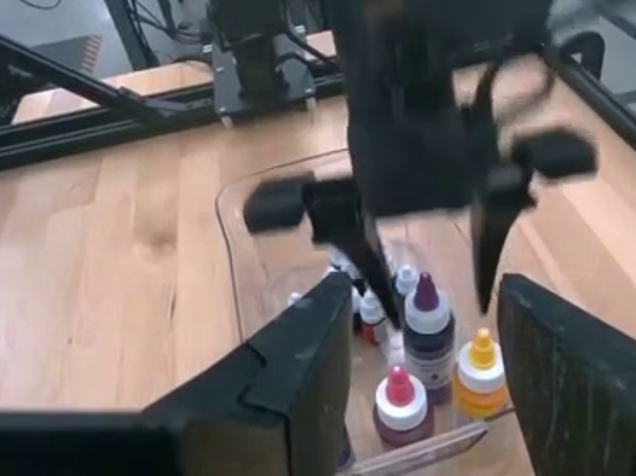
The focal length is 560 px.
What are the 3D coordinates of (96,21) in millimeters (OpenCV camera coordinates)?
(-1134, -1119, 2957)

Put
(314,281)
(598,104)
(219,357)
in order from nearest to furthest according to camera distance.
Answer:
(219,357) < (314,281) < (598,104)

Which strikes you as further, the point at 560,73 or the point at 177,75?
the point at 177,75

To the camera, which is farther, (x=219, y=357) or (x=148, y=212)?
(x=148, y=212)

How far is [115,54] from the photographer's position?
266.6cm

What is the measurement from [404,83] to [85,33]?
3.128m

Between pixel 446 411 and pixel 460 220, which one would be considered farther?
pixel 460 220

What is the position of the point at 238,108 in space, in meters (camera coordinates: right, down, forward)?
(-0.096, -0.160, 0.696)

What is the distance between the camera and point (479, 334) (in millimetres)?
305

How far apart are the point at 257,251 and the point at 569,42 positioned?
18.69 inches

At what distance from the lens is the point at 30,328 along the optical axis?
528 millimetres

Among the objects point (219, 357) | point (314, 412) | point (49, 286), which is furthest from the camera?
point (49, 286)

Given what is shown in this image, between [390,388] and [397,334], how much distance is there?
0.149 metres

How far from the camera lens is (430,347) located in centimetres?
35.5

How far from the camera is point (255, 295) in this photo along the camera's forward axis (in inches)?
20.04

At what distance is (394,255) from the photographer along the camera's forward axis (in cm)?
51.5

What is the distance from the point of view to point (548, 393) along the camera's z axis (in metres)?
0.085

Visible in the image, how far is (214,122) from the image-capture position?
725 mm

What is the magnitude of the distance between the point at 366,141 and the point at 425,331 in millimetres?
143

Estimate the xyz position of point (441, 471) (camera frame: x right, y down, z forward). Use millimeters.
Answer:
(83, 156, 373)

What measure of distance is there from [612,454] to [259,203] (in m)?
0.246

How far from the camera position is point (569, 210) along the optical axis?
1.687ft

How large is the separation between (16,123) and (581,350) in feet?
2.674
